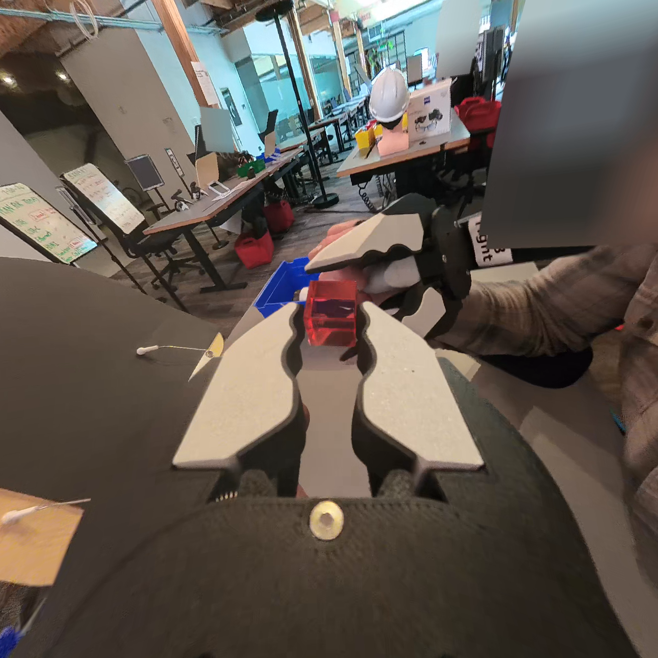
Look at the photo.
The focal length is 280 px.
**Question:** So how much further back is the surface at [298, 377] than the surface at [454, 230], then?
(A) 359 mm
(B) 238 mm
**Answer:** A

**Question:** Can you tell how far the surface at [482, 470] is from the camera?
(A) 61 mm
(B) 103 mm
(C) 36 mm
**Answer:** A

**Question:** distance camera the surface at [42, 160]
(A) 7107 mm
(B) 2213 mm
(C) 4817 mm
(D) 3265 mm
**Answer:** C

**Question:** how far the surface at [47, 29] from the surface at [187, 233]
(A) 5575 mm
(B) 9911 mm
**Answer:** A

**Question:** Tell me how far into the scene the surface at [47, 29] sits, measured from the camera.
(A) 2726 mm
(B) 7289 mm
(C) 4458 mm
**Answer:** C

